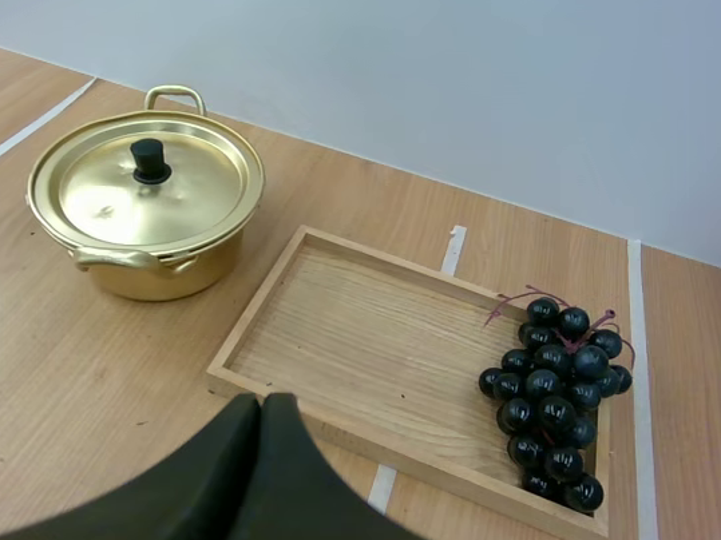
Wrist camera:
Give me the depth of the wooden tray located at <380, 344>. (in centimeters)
Approximately 38.9 cm

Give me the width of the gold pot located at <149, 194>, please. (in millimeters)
Approximately 170 mm

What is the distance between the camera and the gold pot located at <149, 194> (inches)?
Approximately 14.8 in

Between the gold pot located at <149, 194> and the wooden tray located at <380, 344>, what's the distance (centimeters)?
Approximately 20.2 cm

